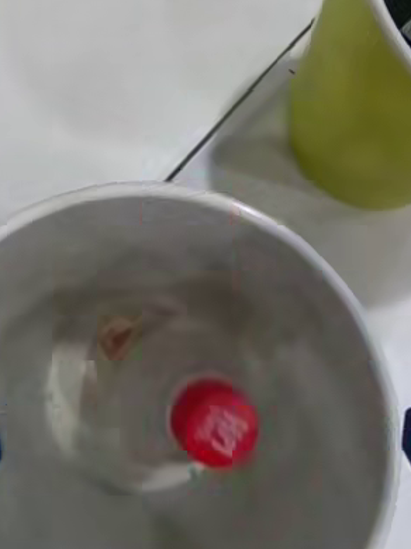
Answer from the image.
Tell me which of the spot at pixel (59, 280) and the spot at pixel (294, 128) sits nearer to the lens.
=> The spot at pixel (59, 280)
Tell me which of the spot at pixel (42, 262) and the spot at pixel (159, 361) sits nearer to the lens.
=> The spot at pixel (42, 262)
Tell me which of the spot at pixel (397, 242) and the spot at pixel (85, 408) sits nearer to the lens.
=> The spot at pixel (85, 408)
